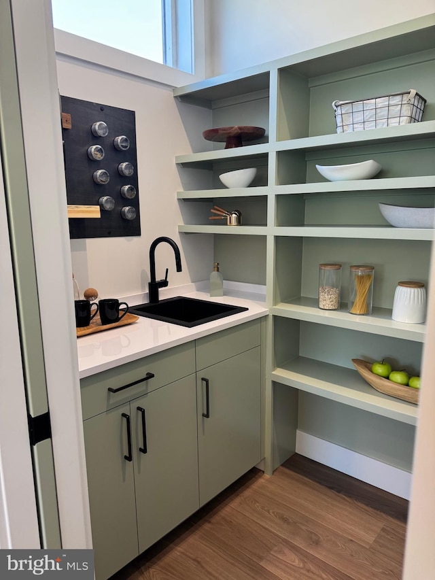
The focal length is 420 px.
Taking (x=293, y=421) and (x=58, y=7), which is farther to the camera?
(x=293, y=421)

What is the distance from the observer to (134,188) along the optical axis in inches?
86.7

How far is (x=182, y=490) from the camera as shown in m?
1.82

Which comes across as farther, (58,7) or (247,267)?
(247,267)

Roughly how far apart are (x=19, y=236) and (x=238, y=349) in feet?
4.39

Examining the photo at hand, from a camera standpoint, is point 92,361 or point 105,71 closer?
point 92,361

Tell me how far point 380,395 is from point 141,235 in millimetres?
1460

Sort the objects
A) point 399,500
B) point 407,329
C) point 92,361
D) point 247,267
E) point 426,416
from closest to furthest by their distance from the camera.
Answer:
point 426,416 < point 92,361 < point 407,329 < point 399,500 < point 247,267

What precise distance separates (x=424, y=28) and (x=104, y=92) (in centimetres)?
141

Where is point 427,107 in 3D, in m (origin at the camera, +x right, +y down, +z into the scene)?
(0.92, -0.79, 1.81)

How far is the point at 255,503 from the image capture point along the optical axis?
2.09m

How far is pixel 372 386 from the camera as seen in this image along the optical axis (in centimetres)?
201

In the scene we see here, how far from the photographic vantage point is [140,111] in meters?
2.20

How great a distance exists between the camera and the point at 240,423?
6.89 ft

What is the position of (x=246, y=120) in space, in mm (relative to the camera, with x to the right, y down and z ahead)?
(170, -996, 2443)

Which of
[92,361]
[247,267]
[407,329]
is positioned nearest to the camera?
[92,361]

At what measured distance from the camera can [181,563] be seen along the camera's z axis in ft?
5.74

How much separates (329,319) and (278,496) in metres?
0.97

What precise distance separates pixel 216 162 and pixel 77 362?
1.83 m

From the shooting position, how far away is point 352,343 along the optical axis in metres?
2.22

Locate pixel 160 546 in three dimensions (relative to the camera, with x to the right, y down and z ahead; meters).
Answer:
(-0.25, 1.13, 1.84)

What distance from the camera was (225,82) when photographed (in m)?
2.16

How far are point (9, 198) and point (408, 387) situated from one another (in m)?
1.74
